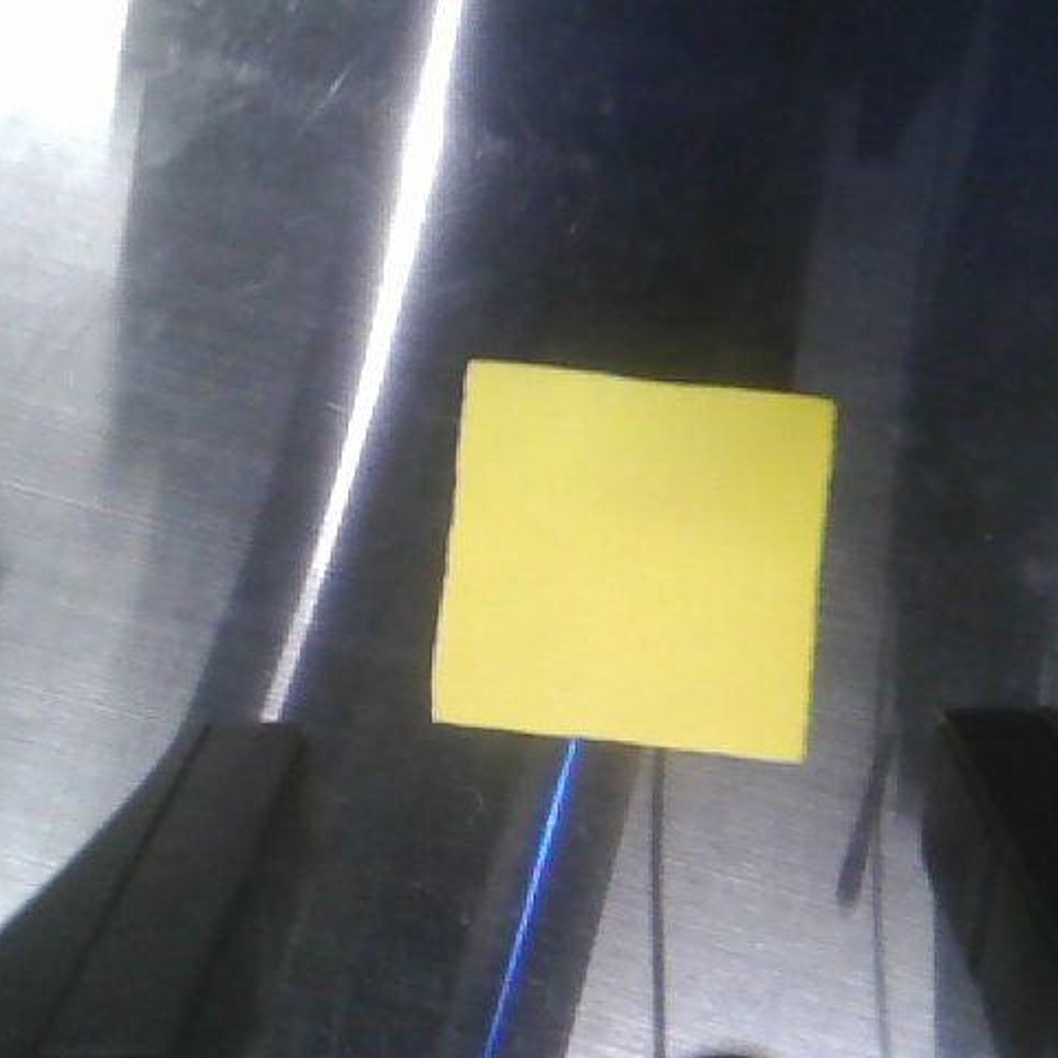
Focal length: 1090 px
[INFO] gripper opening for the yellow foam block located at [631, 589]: 6.0 centimetres
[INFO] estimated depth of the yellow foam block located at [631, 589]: 17.9 centimetres
